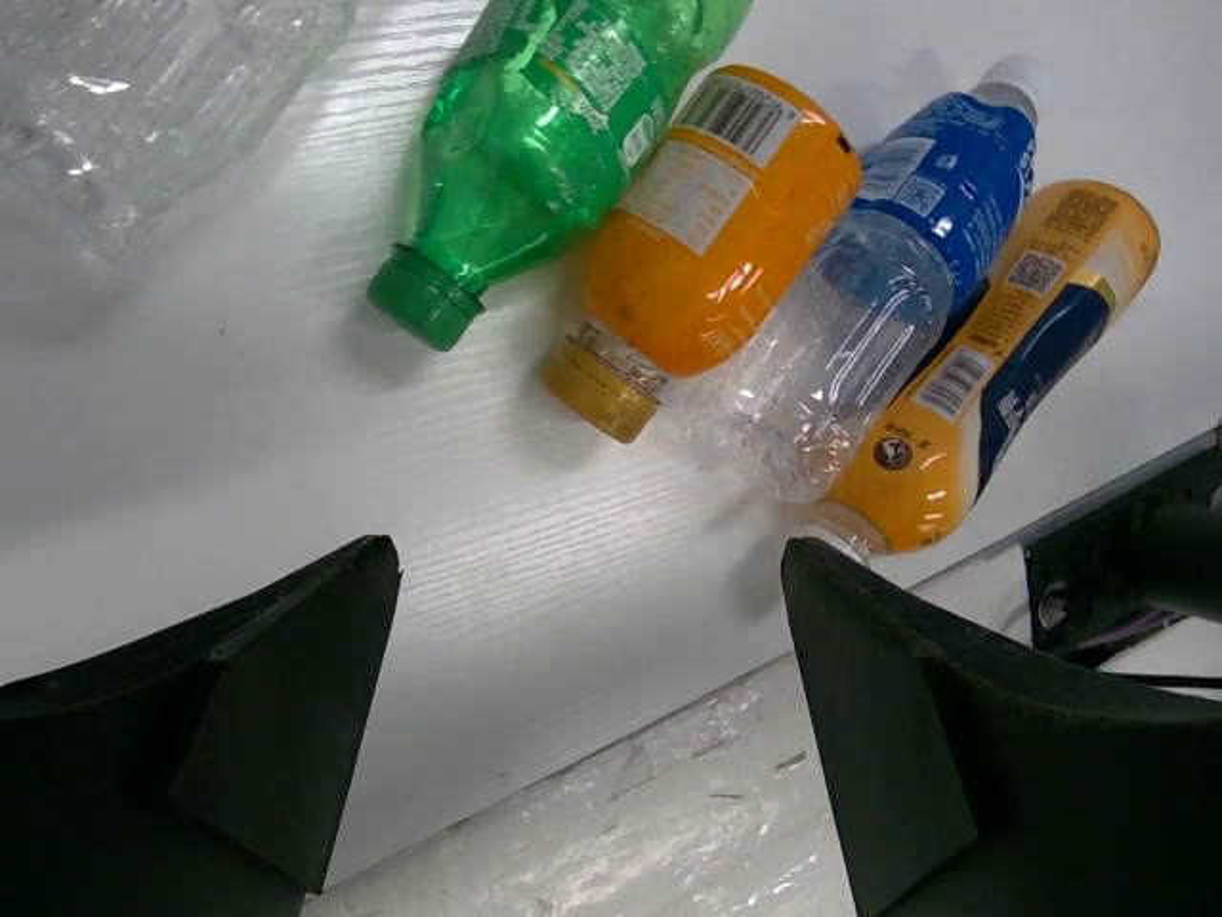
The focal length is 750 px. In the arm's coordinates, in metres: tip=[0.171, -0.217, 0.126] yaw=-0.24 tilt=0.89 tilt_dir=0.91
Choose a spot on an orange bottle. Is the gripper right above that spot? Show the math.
Orange bottle: at (749, 182)
Spot straight below the gripper: (442, 485)
Error right in the image ≈ 0.076 m
Error up in the image ≈ 0.093 m
Image right, in the arm's axes = (cos(yaw), sin(yaw)) = (cos(-0.24), sin(-0.24)) = (0.971, -0.238)
Image up, in the arm's axes = (-sin(yaw), cos(yaw)) = (0.238, 0.971)
Move = error right * image right + error up * image up = 0.076 * (0.971, -0.238) + 0.093 * (0.238, 0.971) = (0.096, 0.072) m
New position = tip + move = (0.171, -0.217) + (0.096, 0.072) = (0.267, -0.145) m
Length of the move = sqrt(0.096^2 + 0.072^2) = 0.120 m
Lined up (within 0.02 m)? 0.120 >= 0.02, so no
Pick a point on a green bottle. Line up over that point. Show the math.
Green bottle: at (562, 90)
Spot straight below the gripper: (442, 485)
Error right in the image ≈ 0.021 m
Error up in the image ≈ 0.112 m
Image right, in the arm's axes = (cos(yaw), sin(yaw)) = (cos(-0.24), sin(-0.24)) = (0.971, -0.238)
Image up, in the arm's axes = (-sin(yaw), cos(yaw)) = (0.238, 0.971)
Move = error right * image right + error up * image up = 0.021 * (0.971, -0.238) + 0.112 * (0.238, 0.971) = (0.047, 0.104) m
New position = tip + move = (0.171, -0.217) + (0.047, 0.104) = (0.218, -0.113) m
Length of the move = sqrt(0.047^2 + 0.104^2) = 0.114 m
Lined up before moving (within 0.02 m)? 0.114 >= 0.02, so no
